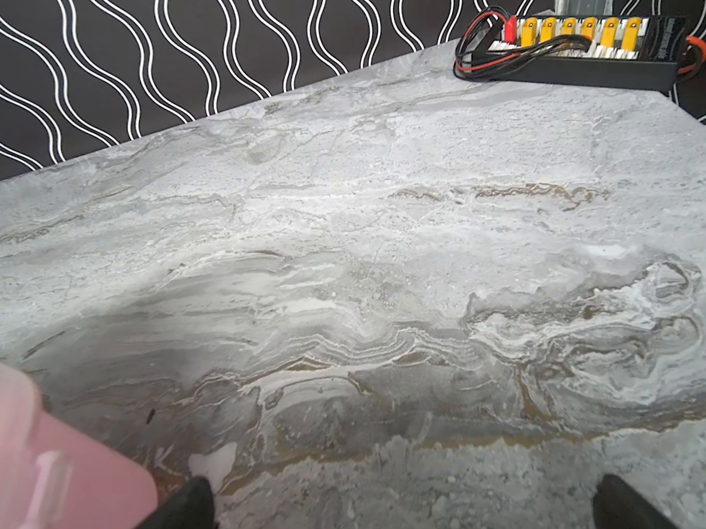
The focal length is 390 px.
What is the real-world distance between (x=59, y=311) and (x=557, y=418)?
11.09 inches

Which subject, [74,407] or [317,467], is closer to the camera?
[317,467]

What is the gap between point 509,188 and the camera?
0.22 metres

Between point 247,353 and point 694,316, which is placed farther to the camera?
point 247,353

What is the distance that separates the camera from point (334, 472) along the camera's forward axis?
0.15 meters

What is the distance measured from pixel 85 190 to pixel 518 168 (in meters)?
0.35

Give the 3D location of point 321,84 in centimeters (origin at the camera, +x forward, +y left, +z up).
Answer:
(37.5, 2.6, 15.6)

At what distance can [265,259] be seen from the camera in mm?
236

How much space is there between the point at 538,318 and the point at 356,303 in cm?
8.7

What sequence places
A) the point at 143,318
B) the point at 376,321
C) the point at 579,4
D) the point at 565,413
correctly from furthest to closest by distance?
the point at 579,4
the point at 143,318
the point at 376,321
the point at 565,413

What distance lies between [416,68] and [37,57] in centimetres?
33.8

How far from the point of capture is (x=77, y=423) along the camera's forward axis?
0.20 meters

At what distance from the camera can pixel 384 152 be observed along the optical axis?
0.27 metres

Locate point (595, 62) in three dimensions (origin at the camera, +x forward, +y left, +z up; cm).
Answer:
(25.6, -17.2, 13.4)

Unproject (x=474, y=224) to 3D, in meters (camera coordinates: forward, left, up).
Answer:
(0.207, -0.068, 0.021)

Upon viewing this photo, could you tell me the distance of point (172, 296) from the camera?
23.8cm

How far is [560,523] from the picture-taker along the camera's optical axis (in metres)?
0.11

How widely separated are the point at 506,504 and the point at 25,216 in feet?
1.33

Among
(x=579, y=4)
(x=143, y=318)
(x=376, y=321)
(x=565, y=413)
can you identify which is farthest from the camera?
(x=579, y=4)

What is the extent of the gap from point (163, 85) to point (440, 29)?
27.7 centimetres

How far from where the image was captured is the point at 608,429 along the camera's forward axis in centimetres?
12.5

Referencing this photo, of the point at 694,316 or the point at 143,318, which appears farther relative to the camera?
the point at 143,318

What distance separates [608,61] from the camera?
252 millimetres
